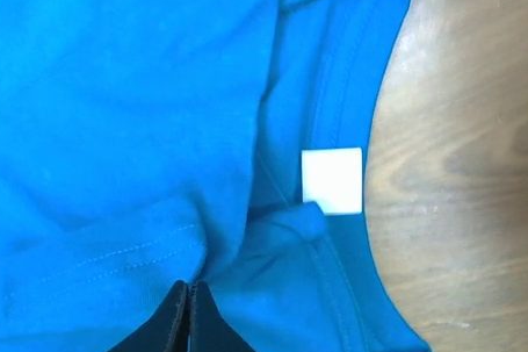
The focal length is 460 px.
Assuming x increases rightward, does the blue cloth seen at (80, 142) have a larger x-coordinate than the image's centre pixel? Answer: no
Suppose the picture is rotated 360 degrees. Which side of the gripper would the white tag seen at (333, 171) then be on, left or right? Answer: right
